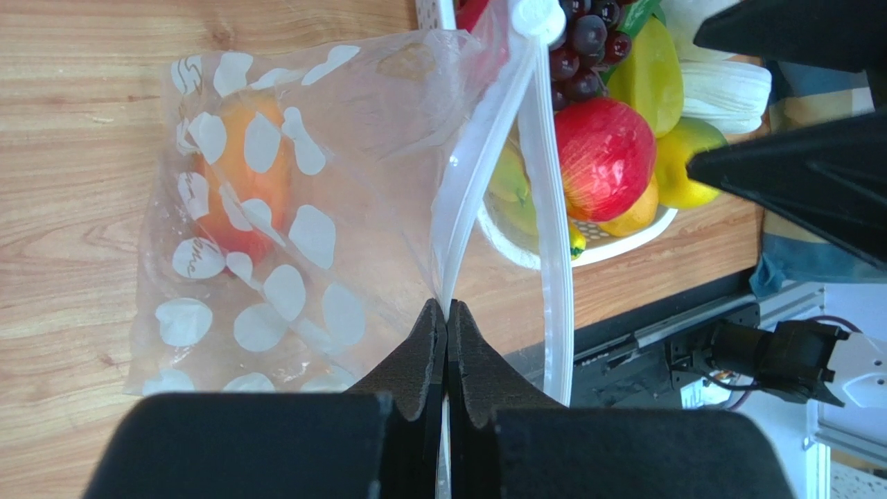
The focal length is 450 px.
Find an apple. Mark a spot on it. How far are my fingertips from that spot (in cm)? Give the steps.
Where the fingertips would meet: at (447, 311), depth ≈ 14.9 cm
Apple: at (601, 130), depth ≈ 27.3 cm
Forward = object depth - fingertip depth = 27.3 - 14.9 = 12.4 cm
Right of the fingertips ≈ 9.3 cm
Down from the fingertips ≈ -9.4 cm
Distance = √(forward² + right² + down²) = √(12.4² + 9.3² + (-9.4)²) = 18.1 cm
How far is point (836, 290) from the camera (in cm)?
70.5
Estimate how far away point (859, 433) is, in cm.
72.6
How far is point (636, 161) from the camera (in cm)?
28.0
